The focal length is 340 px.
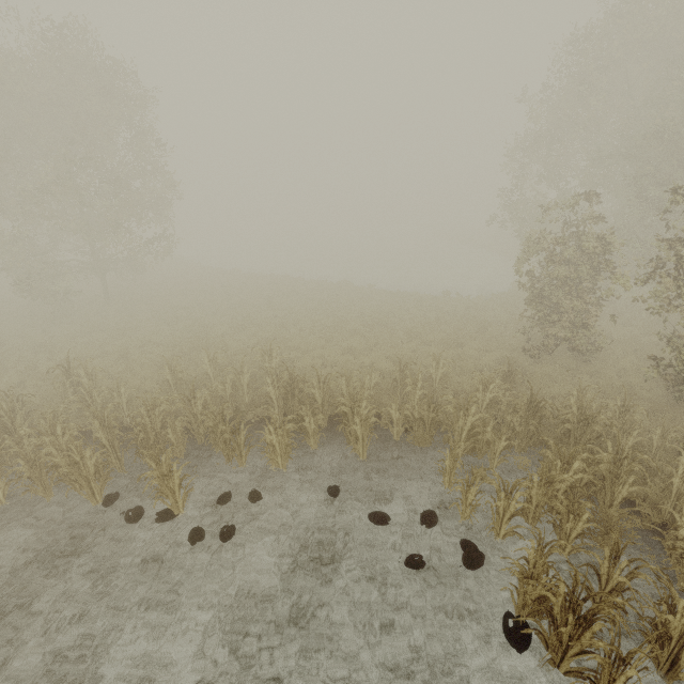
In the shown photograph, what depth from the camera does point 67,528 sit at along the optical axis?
7.19 meters

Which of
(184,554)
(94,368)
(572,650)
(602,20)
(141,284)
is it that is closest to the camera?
(572,650)

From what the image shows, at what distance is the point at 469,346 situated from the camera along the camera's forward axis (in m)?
14.3

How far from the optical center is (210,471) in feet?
28.1

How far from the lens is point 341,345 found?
15.3 m

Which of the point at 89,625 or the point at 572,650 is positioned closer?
the point at 572,650

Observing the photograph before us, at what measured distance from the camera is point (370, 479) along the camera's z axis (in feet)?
27.1

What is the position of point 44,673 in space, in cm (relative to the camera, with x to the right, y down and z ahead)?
(-436, 486, 501)

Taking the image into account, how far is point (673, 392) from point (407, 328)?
30.8 feet

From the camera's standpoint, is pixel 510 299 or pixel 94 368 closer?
pixel 94 368

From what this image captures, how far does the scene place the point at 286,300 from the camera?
2109cm

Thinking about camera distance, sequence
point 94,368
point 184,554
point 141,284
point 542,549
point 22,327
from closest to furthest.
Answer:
point 542,549, point 184,554, point 94,368, point 22,327, point 141,284

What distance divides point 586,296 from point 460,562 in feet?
29.5

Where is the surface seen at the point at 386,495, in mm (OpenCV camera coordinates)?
(1014, 3507, 7820)

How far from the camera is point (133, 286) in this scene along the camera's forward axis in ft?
87.7

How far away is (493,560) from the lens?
21.0 feet

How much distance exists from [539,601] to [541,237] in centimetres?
991

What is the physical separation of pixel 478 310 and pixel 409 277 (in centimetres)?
1143

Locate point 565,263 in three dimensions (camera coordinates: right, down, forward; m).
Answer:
(7.47, -2.62, 11.41)

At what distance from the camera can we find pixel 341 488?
802 centimetres

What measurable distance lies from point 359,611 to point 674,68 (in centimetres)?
2309

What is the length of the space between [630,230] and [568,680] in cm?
2100

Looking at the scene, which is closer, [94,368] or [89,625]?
[89,625]
